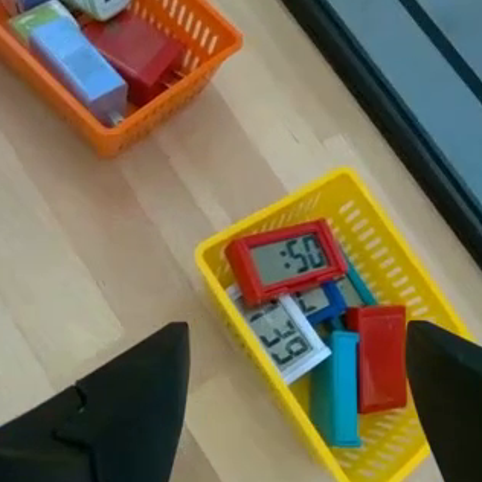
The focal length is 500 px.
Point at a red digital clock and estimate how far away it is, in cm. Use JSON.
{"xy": [284, 260], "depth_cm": 27.1}
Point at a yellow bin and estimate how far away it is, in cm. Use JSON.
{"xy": [369, 469], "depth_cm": 25.8}
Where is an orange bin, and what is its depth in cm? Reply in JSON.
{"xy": [209, 28], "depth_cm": 31.1}
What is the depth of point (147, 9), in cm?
33.4
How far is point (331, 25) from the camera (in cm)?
38.5
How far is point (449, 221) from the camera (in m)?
0.374
